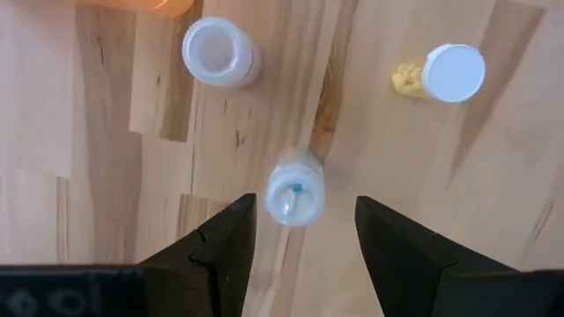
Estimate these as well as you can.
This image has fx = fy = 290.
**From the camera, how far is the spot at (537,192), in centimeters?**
Estimated at 20.7 centimeters.

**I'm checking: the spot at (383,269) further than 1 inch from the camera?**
yes

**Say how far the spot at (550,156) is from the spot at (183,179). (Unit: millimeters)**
Just about 266 millimeters.

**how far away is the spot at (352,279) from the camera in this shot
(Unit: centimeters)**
23.0 centimeters or so.

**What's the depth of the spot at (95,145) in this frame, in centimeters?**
21.3 centimeters from the camera.

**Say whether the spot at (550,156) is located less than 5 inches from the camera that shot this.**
no

